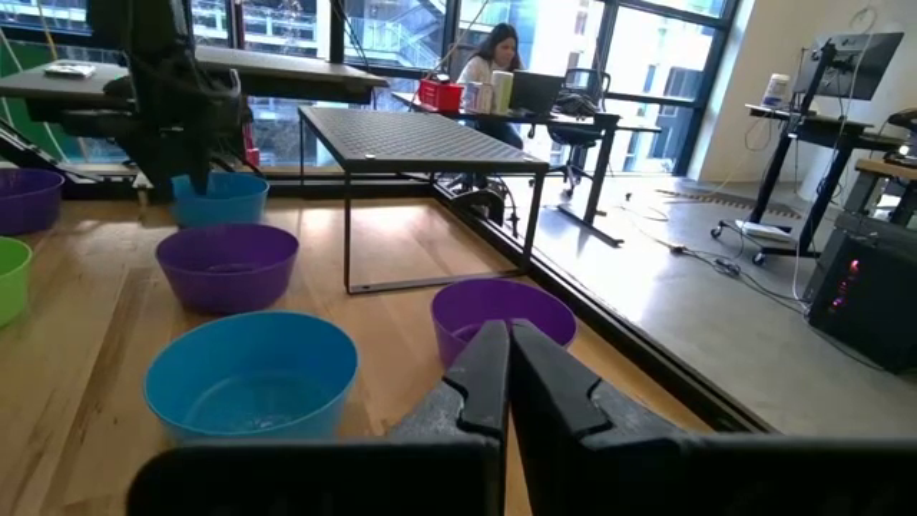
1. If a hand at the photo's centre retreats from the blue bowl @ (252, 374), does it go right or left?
Right.
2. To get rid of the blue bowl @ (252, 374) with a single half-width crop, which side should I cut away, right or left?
Left.
